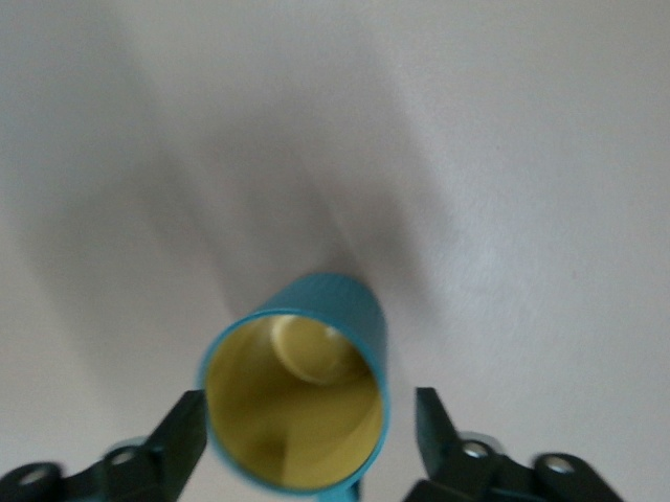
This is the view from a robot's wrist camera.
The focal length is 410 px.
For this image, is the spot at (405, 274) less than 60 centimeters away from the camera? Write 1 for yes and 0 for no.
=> 1
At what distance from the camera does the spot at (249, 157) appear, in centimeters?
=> 24.0 centimeters
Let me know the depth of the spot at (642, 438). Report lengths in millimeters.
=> 230 millimeters
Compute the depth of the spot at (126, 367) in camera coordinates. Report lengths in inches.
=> 10.7 inches
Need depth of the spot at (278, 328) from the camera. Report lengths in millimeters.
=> 245 millimeters
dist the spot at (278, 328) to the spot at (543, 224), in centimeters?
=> 16.3 centimeters
